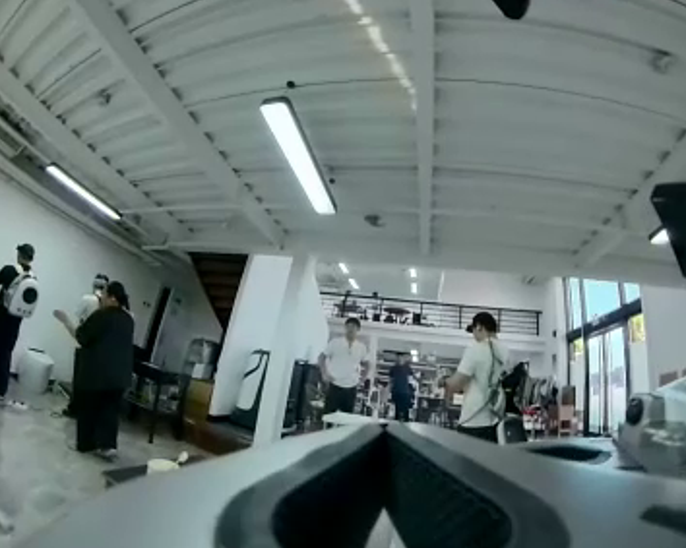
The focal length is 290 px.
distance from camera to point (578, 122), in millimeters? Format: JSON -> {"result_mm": 1375}
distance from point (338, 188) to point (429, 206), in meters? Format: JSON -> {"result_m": 0.827}
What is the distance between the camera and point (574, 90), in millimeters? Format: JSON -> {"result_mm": 1205}
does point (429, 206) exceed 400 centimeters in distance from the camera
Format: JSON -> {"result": false}
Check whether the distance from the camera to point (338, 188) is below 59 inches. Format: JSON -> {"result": false}
